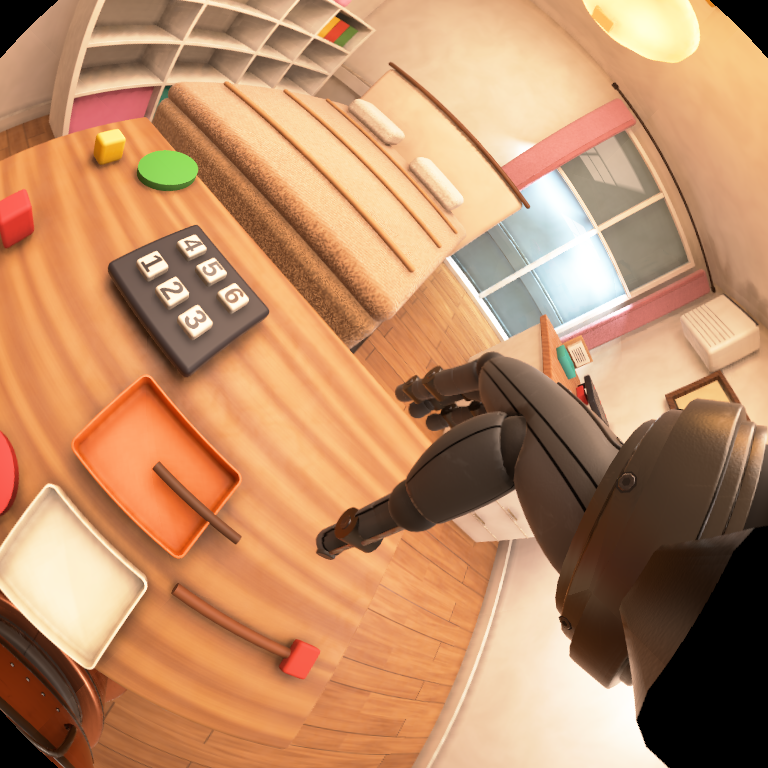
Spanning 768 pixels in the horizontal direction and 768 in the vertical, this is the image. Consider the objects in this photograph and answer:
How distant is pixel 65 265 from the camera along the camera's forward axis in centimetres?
21.2

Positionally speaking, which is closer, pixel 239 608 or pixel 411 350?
pixel 239 608

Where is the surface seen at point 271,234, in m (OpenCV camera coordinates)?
(-0.381, -0.506, 0.894)

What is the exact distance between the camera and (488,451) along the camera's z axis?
74 millimetres

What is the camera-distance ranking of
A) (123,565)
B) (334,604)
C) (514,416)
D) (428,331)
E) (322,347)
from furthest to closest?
1. (428,331)
2. (322,347)
3. (334,604)
4. (123,565)
5. (514,416)

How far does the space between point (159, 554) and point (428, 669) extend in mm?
1692

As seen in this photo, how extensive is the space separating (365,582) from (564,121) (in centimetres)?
345.3

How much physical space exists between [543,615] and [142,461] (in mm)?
2025

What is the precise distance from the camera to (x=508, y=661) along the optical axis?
3.688 feet

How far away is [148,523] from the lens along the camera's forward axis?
0.222m

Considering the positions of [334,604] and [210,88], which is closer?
[334,604]

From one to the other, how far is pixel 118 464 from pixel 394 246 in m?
1.096

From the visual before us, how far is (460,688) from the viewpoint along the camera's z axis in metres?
1.094

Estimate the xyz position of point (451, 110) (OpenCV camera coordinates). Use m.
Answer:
(0.657, -2.662, 2.052)

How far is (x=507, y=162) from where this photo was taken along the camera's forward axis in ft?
7.230

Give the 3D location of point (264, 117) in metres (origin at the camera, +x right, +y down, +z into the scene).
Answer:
(-0.508, -1.132, 0.864)

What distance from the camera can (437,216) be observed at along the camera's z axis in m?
1.676

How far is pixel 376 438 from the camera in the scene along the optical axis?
0.483 meters

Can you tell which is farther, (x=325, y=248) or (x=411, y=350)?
(x=411, y=350)

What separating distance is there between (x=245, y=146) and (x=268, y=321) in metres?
0.877

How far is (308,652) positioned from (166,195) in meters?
0.695

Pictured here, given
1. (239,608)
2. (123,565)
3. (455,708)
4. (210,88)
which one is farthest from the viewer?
(455,708)

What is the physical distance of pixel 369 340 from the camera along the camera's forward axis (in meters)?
1.718
